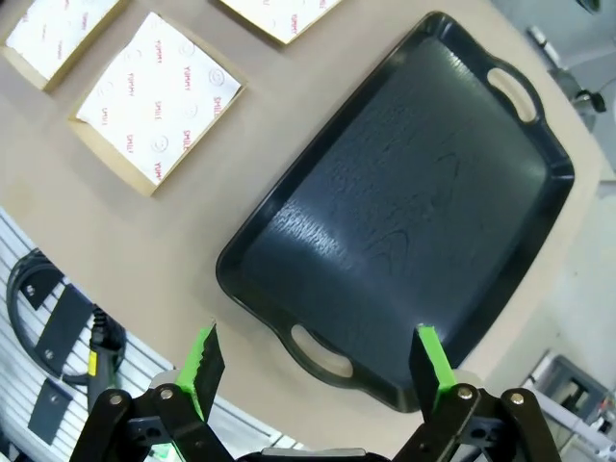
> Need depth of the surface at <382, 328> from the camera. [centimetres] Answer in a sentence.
The depth of the surface at <382, 328> is 36.8 centimetres.
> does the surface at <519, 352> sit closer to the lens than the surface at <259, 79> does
No.
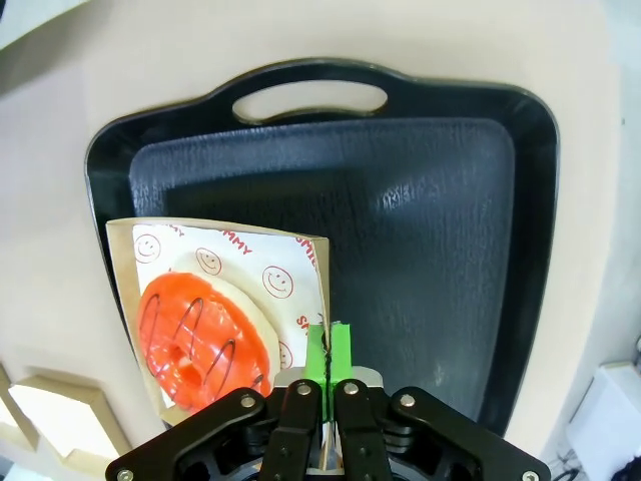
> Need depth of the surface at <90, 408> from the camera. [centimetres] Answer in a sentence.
The depth of the surface at <90, 408> is 27.1 centimetres.
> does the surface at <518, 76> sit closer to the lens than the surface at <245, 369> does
No.
